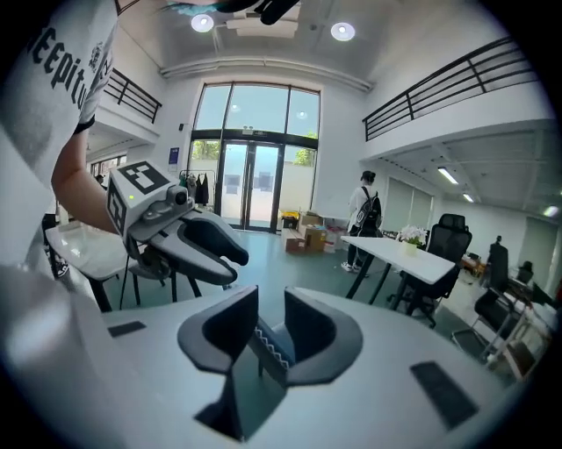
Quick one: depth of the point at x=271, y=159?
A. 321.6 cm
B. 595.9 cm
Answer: A
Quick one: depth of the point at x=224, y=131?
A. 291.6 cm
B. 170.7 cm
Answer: A
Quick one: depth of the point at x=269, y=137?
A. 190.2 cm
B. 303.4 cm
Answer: B
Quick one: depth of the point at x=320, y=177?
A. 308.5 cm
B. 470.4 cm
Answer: A
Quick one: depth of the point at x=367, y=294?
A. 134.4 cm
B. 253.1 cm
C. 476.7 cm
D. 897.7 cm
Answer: A
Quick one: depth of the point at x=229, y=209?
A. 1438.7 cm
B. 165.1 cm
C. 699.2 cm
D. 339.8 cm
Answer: D
